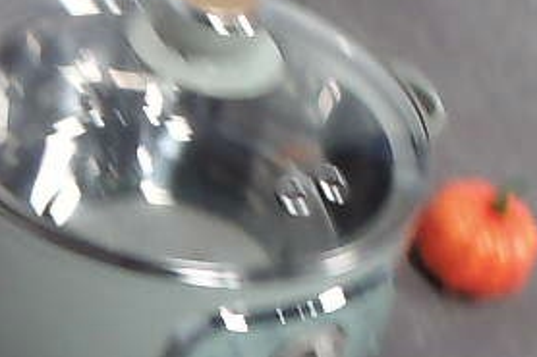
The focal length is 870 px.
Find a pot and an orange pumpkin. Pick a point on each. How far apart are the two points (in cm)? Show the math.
Pot: at (170, 174), depth: about 52.9 cm
Orange pumpkin: at (476, 236), depth: about 56.2 cm
Offset across the image: about 19.1 cm
Depth offset = 56.2 - 52.9 = 3.3 cm
Distance = sqrt(offset across the image^2 + depth offset^2) = sqrt(19.1^2 + 3.3^2) = 19.4 cm
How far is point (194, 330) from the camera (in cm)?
35.6
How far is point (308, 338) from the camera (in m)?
0.381
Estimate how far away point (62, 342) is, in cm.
36.7
